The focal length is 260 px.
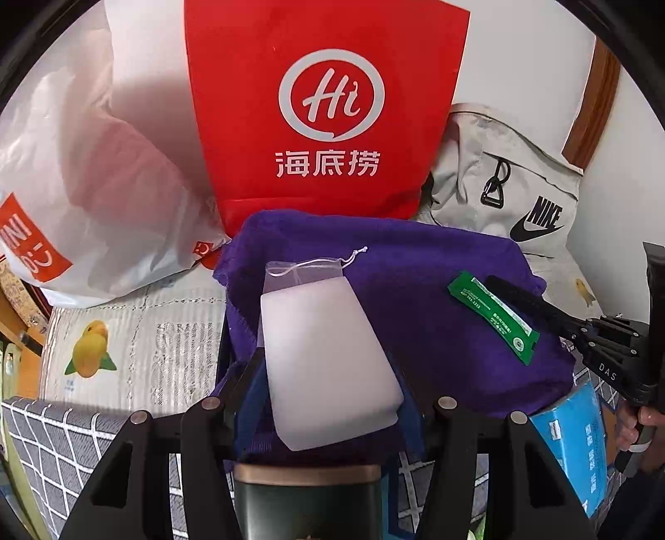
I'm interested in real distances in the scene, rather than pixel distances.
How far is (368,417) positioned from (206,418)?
0.187ft

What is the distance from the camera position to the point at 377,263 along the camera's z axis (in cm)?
26.1

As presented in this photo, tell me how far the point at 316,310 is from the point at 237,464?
0.305 ft

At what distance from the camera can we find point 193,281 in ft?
0.77

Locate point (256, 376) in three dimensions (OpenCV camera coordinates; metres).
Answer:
(-0.028, 0.034, 0.093)

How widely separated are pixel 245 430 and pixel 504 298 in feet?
0.97

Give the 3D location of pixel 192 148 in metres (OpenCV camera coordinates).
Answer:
(-0.137, -0.141, 0.202)

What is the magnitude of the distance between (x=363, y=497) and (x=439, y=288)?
0.696 feet

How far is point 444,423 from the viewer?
68mm

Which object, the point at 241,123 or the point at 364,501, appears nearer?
the point at 364,501

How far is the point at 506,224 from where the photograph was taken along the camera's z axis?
0.26 metres

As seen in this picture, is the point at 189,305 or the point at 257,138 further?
the point at 189,305

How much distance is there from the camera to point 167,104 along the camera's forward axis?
0.20 metres

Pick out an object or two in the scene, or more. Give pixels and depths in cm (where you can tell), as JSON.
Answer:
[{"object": "white plastic bag", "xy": [83, 200]}, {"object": "blue pack", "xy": [582, 440]}, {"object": "grey checked mat", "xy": [62, 449]}, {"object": "purple fleece cloth", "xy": [437, 316], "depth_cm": 23.1}, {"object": "white drawstring pouch", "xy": [324, 353], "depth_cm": 10.3}, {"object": "sachet", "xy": [493, 316], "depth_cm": 22.8}]

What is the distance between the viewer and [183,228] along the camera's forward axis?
218mm

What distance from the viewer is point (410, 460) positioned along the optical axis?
15.6 centimetres

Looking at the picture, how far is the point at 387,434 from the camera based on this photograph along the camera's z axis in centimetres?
14.2

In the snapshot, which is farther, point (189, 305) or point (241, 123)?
point (189, 305)
